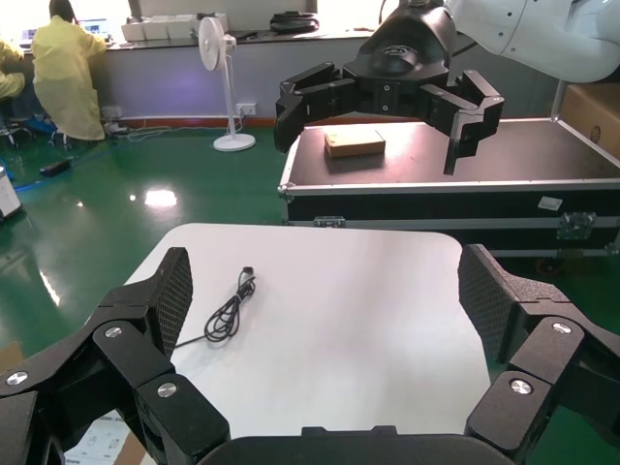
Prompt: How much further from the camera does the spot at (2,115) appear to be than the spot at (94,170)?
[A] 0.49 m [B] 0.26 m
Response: A

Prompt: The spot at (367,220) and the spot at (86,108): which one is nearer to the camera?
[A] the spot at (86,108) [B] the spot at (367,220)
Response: B

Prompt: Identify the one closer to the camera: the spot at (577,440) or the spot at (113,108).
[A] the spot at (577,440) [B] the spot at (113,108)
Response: A

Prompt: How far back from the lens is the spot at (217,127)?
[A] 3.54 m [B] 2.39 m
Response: A

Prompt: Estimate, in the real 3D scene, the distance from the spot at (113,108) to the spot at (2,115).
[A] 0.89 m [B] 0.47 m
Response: A

